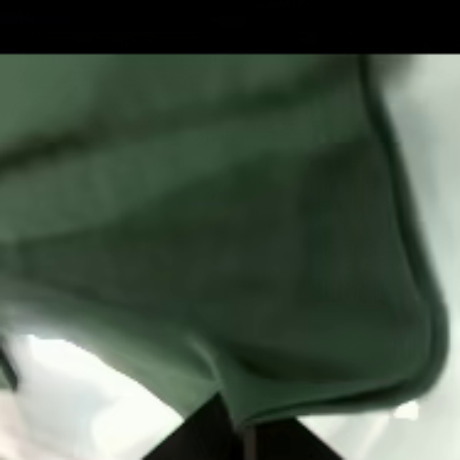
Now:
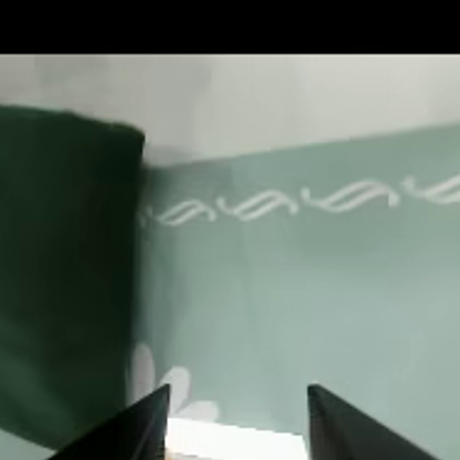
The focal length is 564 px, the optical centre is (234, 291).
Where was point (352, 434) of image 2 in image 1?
on the gripper
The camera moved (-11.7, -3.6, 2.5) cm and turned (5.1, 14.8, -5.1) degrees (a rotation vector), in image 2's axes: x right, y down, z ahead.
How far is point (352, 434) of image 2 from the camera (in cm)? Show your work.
In image 1: it moves with the camera, so can't triangulate
Estimated depth ≈ 15.0 cm
